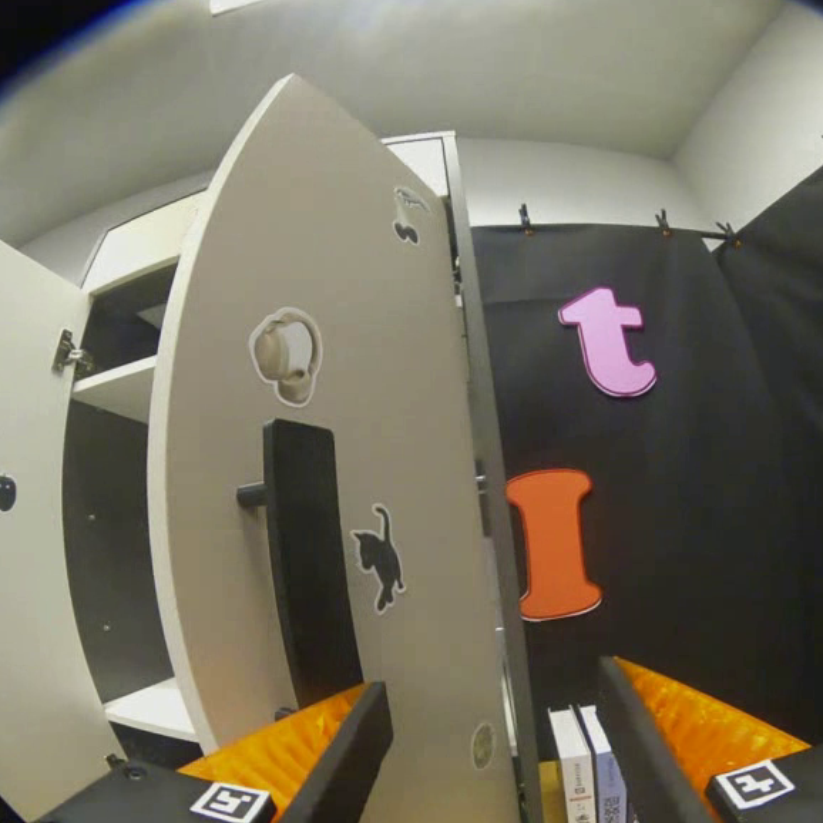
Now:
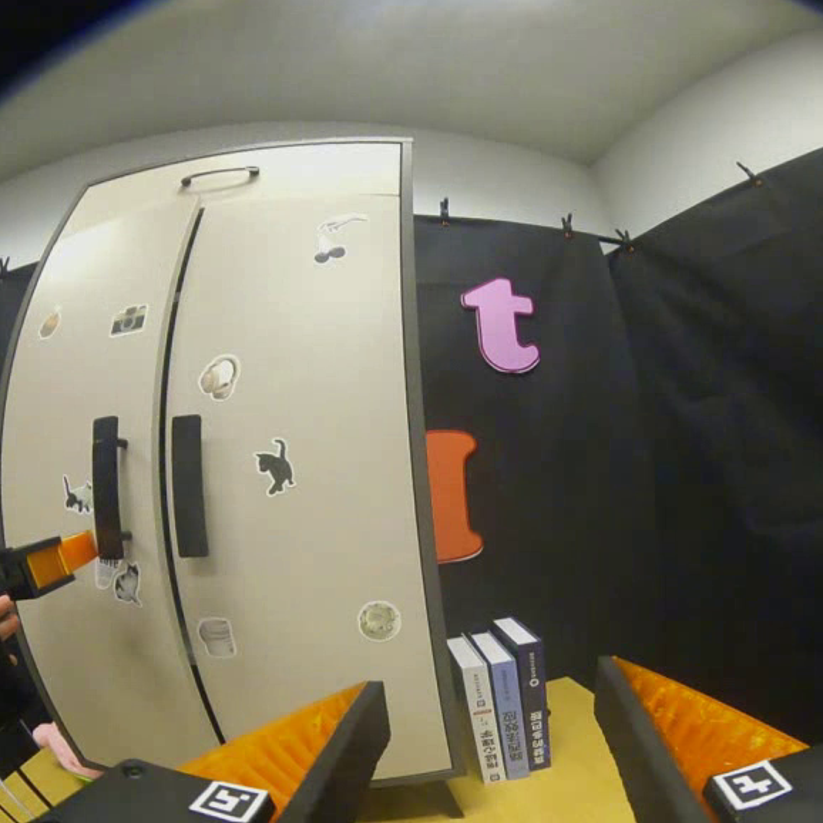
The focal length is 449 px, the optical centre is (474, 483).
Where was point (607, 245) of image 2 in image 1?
[711, 241]
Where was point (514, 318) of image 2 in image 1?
[622, 332]
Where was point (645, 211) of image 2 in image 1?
[742, 200]
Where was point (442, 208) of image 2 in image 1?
[521, 216]
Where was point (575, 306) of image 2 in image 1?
[688, 314]
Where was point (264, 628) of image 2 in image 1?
hidden
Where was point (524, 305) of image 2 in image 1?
[631, 316]
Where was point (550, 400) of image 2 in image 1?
[671, 425]
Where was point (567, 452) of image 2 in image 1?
[695, 484]
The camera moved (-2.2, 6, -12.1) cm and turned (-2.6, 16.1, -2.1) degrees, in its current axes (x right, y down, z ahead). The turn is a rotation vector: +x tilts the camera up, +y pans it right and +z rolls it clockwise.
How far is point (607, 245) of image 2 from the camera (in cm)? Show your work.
Match in image 1: (711, 241)
Lens distortion: too large to triangulate
Estimated depth ≈ 122.0 cm
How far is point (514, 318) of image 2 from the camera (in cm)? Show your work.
Match in image 1: (622, 332)
Lens distortion: too large to triangulate
Estimated depth ≈ 106.6 cm
